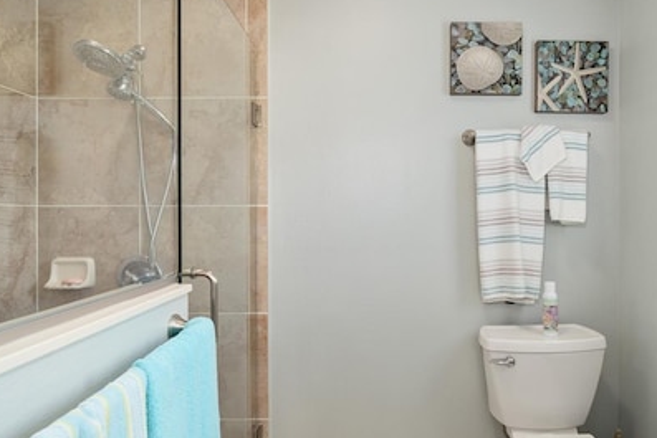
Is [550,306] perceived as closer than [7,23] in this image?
No

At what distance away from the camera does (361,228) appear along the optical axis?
1687 mm

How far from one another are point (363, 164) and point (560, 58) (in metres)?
0.89

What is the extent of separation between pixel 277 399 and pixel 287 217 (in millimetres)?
737

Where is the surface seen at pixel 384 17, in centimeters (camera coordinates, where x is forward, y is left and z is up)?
(167, -24, 81)

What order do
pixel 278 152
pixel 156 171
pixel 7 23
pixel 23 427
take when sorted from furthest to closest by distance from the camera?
pixel 278 152
pixel 156 171
pixel 7 23
pixel 23 427

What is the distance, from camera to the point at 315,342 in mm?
1706

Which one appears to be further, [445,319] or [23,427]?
[445,319]

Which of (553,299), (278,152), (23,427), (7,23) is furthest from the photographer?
(278,152)

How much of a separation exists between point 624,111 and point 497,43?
568mm

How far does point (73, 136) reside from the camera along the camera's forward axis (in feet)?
3.24

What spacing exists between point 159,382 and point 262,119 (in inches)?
46.6

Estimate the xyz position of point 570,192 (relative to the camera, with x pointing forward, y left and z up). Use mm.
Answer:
(1523, -944, 103)

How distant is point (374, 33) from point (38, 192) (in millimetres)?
1275

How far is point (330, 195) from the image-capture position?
5.57ft

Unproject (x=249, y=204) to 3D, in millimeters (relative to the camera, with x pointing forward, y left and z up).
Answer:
(1686, 297, 58)

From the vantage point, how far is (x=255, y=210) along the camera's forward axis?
67.7 inches

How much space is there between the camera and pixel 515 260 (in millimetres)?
1532

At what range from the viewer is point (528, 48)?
1.60m

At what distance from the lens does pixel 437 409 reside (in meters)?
1.64

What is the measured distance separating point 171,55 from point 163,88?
0.11 meters

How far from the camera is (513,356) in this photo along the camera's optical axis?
1.42 meters

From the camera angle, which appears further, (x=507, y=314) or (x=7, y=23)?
(x=507, y=314)
